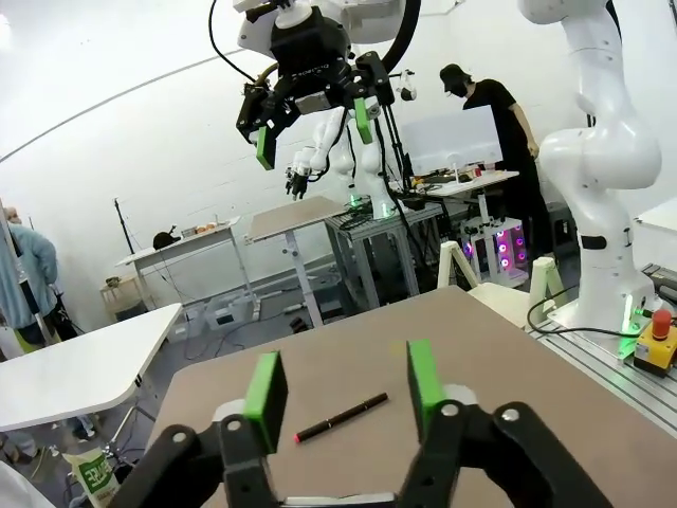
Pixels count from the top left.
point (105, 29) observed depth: 10.3 ft
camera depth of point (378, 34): 1.5 ft
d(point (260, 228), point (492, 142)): 5.3 ft
